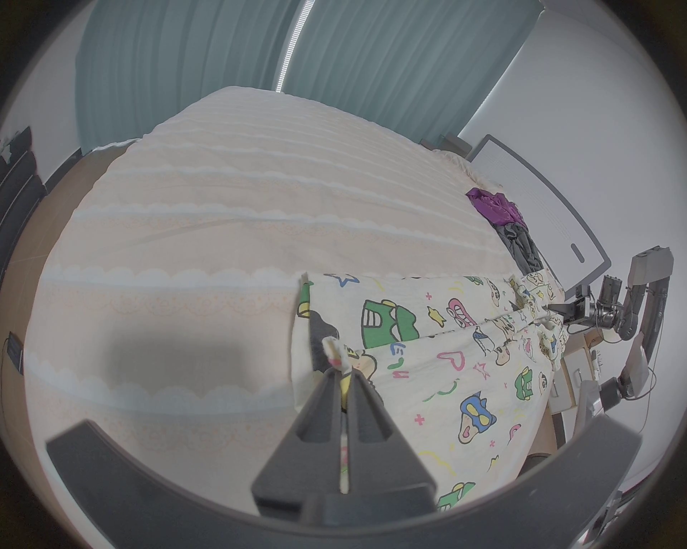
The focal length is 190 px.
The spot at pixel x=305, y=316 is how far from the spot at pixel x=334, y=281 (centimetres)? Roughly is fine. 3 cm
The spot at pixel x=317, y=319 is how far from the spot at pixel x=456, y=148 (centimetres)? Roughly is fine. 215 cm
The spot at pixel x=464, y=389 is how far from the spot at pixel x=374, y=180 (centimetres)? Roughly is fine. 33 cm
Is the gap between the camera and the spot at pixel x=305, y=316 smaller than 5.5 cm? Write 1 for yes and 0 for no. 0
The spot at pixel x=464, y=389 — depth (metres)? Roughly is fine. 0.12 m
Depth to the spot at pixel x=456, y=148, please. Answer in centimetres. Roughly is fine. 142 cm
